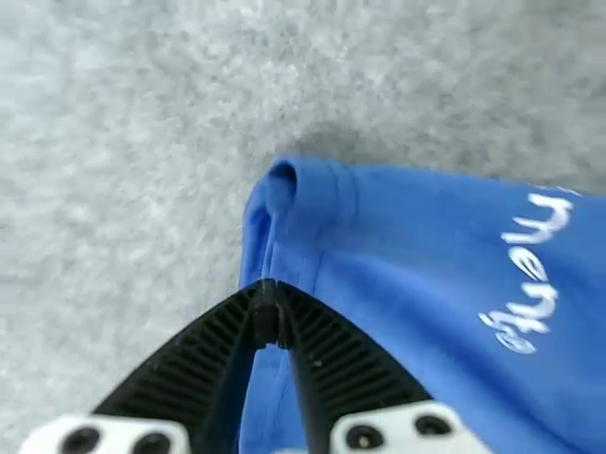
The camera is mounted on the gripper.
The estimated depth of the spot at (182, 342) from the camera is 0.101 m.
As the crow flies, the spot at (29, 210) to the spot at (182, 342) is 0.075 m.
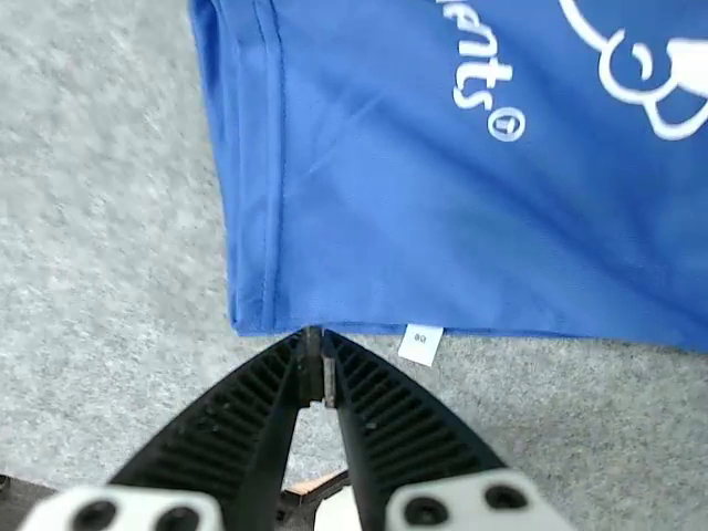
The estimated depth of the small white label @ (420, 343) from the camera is 0.215 m.
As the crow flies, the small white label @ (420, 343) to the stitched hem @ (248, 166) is 0.102 m.
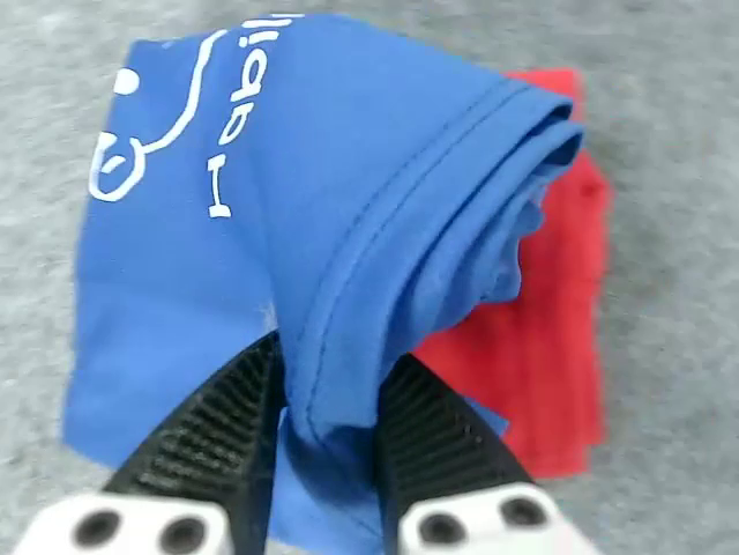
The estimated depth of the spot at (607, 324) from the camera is 0.246 m.
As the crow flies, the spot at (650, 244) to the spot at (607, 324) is 0.041 m.
